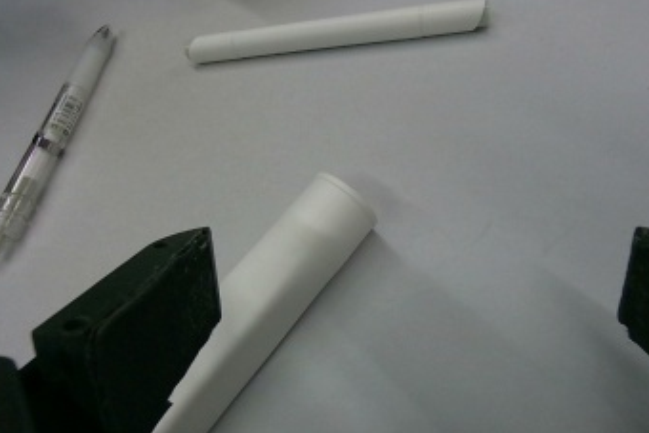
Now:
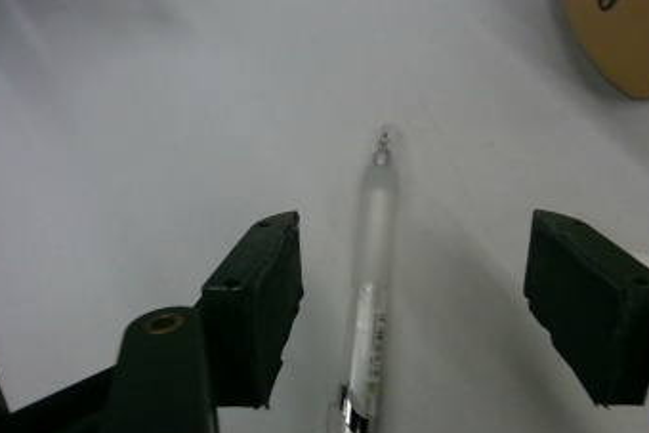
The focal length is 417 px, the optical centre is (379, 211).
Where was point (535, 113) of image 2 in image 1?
[197, 5]
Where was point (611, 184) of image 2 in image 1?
[228, 21]
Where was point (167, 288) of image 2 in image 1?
out of view
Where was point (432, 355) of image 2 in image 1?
[106, 119]
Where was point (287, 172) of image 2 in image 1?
[55, 65]
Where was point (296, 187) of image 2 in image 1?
[58, 70]
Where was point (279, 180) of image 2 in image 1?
[49, 69]
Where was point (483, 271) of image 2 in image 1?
[147, 76]
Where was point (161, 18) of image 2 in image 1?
[9, 21]
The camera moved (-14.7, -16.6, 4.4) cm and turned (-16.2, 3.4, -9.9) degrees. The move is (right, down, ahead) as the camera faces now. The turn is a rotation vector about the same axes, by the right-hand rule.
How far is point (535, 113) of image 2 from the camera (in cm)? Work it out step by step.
Same point in image 1: (197, 5)
Lens distortion: small
Without the rotation = (197, 5) rotated by (16.2, -3.4, 9.9) degrees = (180, -223)
Shift in x = 180 - 535 = -355 px
Pixels from centre = 180 - 379 = -199 px
Depth = (focal length × move right - pixels from centre × move ahead) / shift = (417 × (-14.7) - (-199) × 4.4) / (-355) = (-6129.9 - (-875.6)) / (-355) = -5254.3 / (-355) = 14.8 cm
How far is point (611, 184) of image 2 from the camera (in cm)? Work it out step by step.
Same point in image 1: (228, 21)
Lens distortion: small
Without the rotation = (228, 21) rotated by (16.2, -3.4, 9.9) degrees = (219, -189)
Shift in x = 219 - 611 = -392 px
Pixels from centre = 219 - 379 = -160 px
Depth = (focal length × move right - pixels from centre × move ahead) / shift = (417 × (-14.7) - (-160) × 4.4) / (-392) = (-6129.9 - (-704)) / (-392) = -5425.9 / (-392) = 13.8 cm
